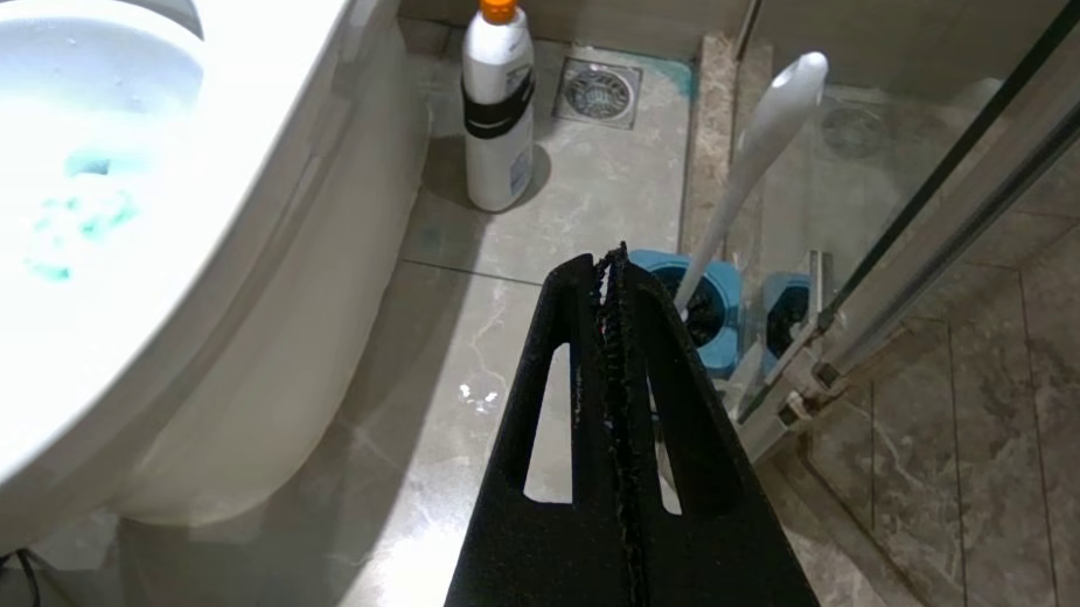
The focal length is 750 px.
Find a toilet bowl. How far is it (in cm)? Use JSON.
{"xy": [100, 109], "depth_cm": 55.7}
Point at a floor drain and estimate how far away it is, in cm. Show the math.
Location: (599, 85)
Endpoints: (560, 87), (635, 99)
Span in the image = √((635 − 560)² + (99 − 87)²) = 76 px
Physical span ≈ 9.6 cm
Distance from the camera = focal length × physical span / span in the image = 750 × 9.6 / 76 = 94.7 cm
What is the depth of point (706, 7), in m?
0.910
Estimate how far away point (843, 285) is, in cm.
41.4
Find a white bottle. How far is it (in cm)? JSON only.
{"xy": [495, 47], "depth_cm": 66.7}
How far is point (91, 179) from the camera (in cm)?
55.9
